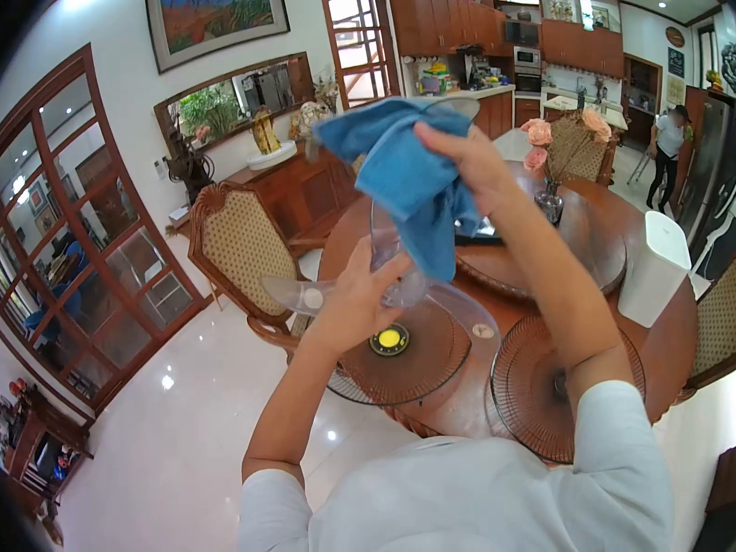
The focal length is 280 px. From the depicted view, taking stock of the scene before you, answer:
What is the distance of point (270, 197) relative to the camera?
6.204 ft

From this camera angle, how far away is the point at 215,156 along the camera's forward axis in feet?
5.847

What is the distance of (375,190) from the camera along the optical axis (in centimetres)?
21.9

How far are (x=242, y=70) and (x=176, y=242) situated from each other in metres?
1.503

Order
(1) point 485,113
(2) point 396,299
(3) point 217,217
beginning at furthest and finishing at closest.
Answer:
1. (1) point 485,113
2. (3) point 217,217
3. (2) point 396,299

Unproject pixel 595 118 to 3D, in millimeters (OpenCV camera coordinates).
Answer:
(619, -446, 500)

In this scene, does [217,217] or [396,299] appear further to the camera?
[217,217]

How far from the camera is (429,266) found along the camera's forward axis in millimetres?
280

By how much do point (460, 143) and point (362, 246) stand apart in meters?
0.144

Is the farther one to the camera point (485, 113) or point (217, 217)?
point (485, 113)

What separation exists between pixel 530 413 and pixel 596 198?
1187mm

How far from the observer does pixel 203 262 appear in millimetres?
934

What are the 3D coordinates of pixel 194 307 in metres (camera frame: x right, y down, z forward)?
(-1.535, 0.271, 2.154)

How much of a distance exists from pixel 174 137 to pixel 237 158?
0.610 m

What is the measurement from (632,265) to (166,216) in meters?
2.643

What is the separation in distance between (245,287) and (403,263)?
976 mm

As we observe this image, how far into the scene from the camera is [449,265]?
0.948 ft

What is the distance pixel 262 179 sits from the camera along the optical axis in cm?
186.8

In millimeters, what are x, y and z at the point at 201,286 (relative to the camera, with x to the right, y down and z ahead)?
(-1482, 90, 2206)

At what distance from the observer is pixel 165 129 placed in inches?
54.69

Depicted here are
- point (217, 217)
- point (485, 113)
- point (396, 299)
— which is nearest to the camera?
point (396, 299)

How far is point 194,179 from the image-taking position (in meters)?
1.647
